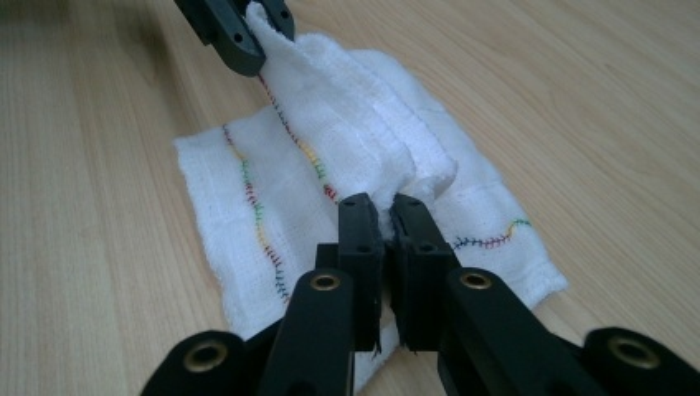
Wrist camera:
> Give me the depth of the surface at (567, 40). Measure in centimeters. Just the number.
27.4
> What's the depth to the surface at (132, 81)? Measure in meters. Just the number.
0.219
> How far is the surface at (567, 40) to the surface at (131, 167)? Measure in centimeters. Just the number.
31.2
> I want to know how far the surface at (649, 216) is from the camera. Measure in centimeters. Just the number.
18.6
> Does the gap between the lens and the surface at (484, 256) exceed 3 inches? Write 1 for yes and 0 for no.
1
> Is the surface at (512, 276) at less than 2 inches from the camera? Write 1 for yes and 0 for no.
0
